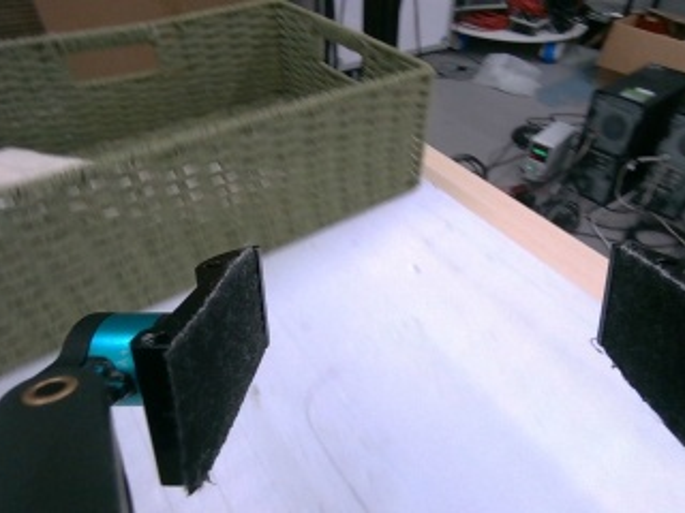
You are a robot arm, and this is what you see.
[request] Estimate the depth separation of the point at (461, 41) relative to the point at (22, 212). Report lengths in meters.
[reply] approx. 2.321 meters
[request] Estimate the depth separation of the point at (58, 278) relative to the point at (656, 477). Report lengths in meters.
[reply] approx. 0.048 meters
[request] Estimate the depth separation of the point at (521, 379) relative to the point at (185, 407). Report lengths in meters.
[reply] approx. 0.222 meters
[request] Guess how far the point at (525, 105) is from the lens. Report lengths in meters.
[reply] approx. 2.108 meters
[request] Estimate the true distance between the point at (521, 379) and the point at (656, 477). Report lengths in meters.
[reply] approx. 0.088 meters
